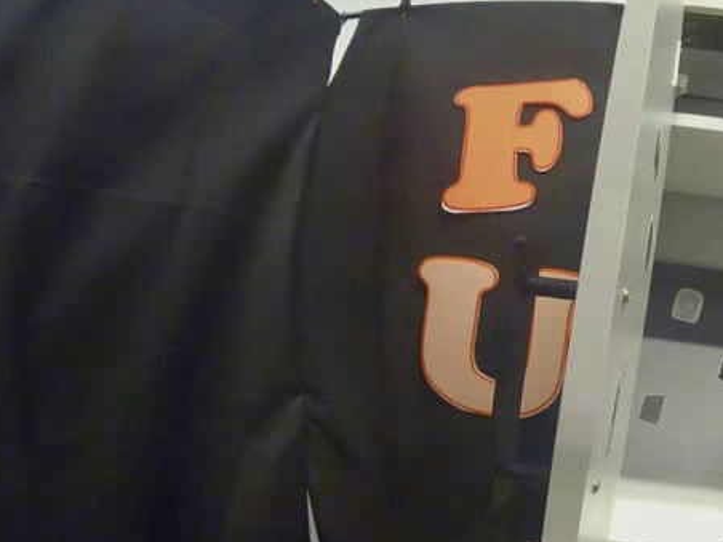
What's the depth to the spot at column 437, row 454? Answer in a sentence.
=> The camera is separated from the spot at column 437, row 454 by 33.8in.
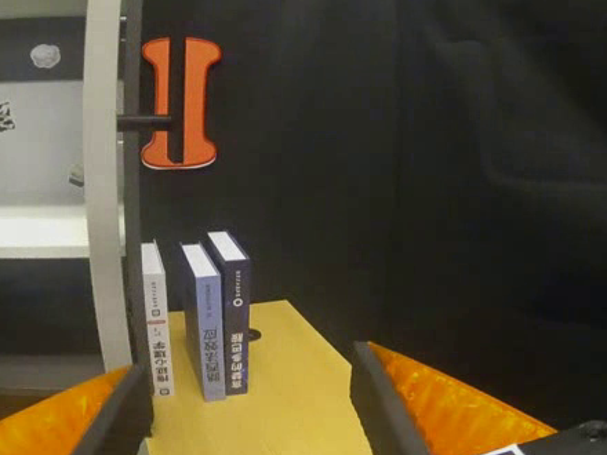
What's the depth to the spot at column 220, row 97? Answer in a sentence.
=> The camera is separated from the spot at column 220, row 97 by 36.5in.
